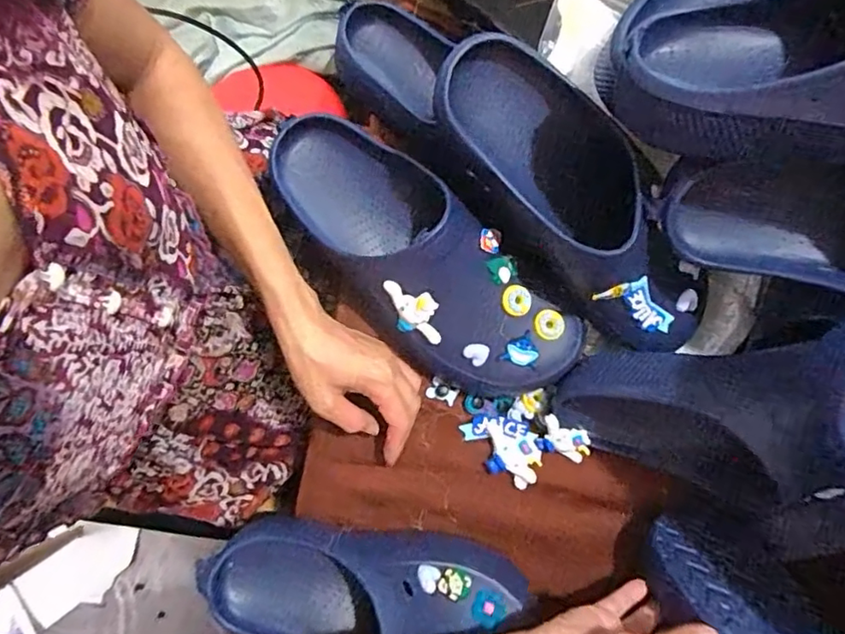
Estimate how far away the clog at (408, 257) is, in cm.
47.9
